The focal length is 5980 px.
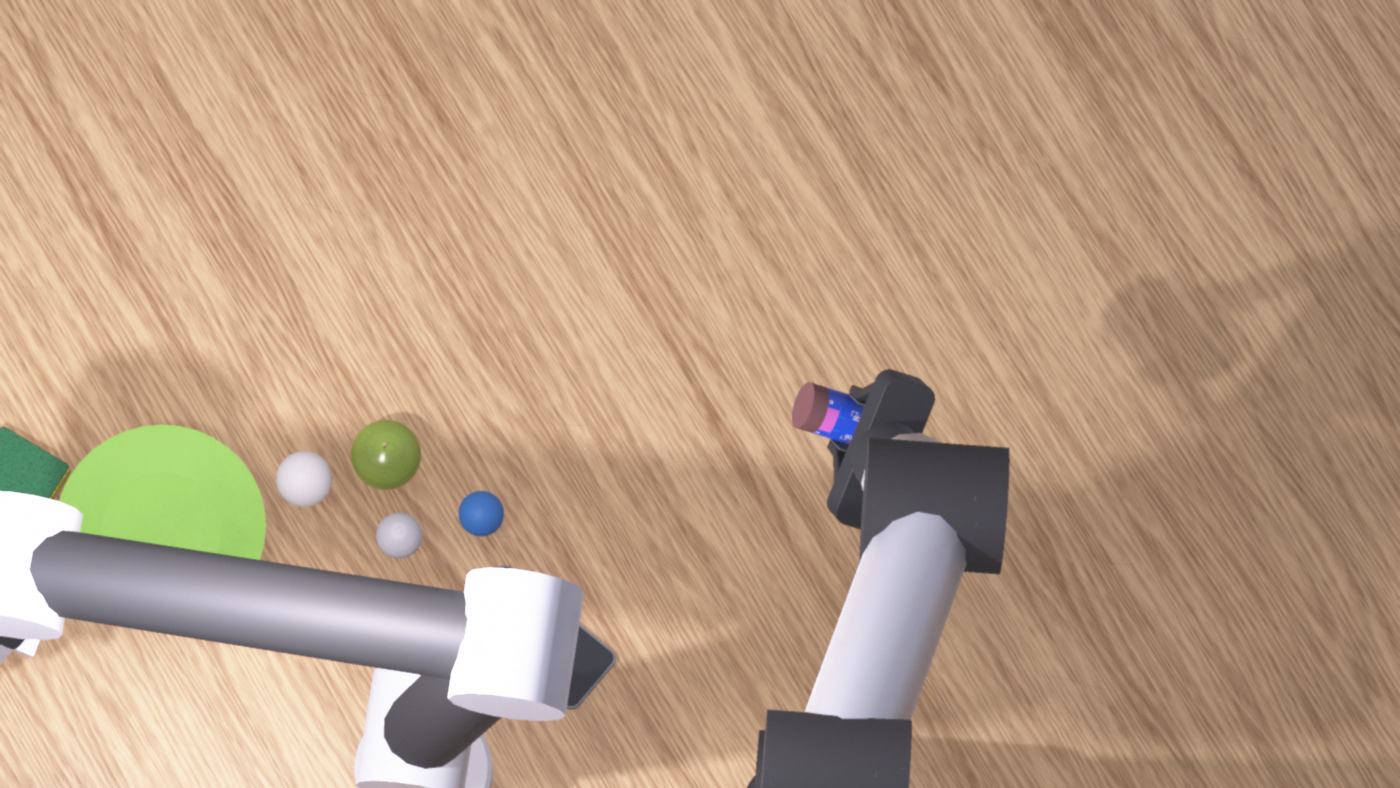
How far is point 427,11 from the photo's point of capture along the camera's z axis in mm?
5707

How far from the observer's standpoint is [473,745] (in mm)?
5501

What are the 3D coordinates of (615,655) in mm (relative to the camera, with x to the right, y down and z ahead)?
(-79, 243, 5553)

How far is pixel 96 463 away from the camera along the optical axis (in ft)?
18.31

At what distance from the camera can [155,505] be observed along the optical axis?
5.58 metres

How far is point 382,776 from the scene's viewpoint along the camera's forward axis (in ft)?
17.36

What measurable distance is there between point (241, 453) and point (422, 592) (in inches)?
29.32

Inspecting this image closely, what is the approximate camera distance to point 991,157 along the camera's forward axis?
5.68 meters

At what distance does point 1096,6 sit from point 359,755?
101.2 centimetres

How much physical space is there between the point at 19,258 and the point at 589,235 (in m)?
0.54

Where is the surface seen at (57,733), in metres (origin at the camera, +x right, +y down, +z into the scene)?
(-0.595, 0.314, 5.533)

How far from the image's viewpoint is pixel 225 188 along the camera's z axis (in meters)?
5.66

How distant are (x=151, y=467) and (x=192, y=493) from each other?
4.6cm

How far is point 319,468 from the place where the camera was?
18.208 ft

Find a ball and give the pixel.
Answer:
(399, 535)
